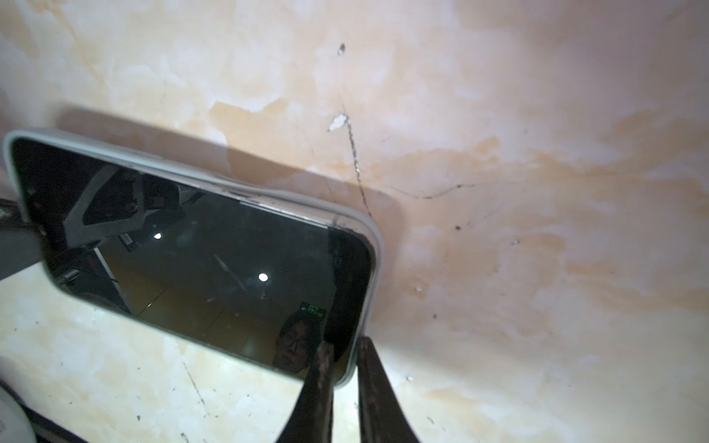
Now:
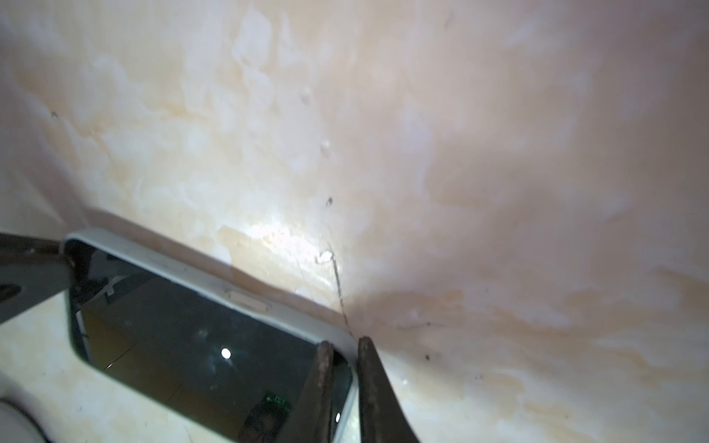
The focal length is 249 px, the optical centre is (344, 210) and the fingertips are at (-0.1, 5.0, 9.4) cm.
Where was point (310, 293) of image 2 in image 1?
[321, 171]
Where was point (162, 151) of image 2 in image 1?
[136, 15]
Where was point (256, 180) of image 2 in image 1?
[253, 35]
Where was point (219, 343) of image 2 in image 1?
[211, 245]
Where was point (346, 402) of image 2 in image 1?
[366, 295]
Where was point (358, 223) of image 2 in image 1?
[375, 71]
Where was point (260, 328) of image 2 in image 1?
[253, 216]
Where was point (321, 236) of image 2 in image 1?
[332, 96]
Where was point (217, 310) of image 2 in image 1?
[200, 201]
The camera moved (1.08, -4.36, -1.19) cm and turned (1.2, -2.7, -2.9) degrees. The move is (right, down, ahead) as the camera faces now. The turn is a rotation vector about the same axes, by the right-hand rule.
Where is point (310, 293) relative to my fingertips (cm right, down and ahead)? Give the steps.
In image 1: (321, 171)
Lens distortion: small
Without the rotation = (321, 171) rotated by (-1.2, 2.7, 2.9) degrees = (335, 176)
Shift in y = 176 - 293 = -117 px
Pixels from centre = 176 - 210 = -34 px
Depth = (focal length * move down - pixels from centre * move ahead) / shift = (249 * (-4.36) - (-34) * (-1.19)) / (-117) = (-1085.64 - 40.46) / (-117) = -1126.1 / (-117) = 9.6 cm
Right of the camera: about -1.3 cm
Down from the camera: about 3.0 cm
From the fingertips = (right, down, depth) - fingertips = (-1.3, 3.0, 9.6) - (-0.1, 5.0, 9.4) = (-1.2, -2.0, 0.2) cm
Is that point where the fingertips would close? maybe
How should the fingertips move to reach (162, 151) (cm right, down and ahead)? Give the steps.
In image 1: (136, 15)
Lens distortion: small
Without the rotation = (136, 15) rotated by (-1.2, 2.7, 2.9) degrees = (168, 21)
Shift in y = 21 - 151 = -130 px
Pixels from centre = 21 - 210 = -189 px
Depth = (focal length * move down - pixels from centre * move ahead) / shift = (249 * (-4.36) - (-189) * (-1.19)) / (-130) = (-1085.64 - 224.91) / (-130) = -1310.55 / (-130) = 10.1 cm
Right of the camera = (x - centre x) * depth / focal length = (162 - 344) * 10.1 / 249 = -7.4 cm
Down from the camera = (y - centre y) * depth / focal length = (151 - 210) * 10.1 / 249 = -2.4 cm
From the fingertips = (right, down, depth) - fingertips = (-7.4, -2.4, 10.1) - (-0.1, 5.0, 9.4) = (-7.3, -7.4, 0.7) cm
Is that point where the fingertips would close? no
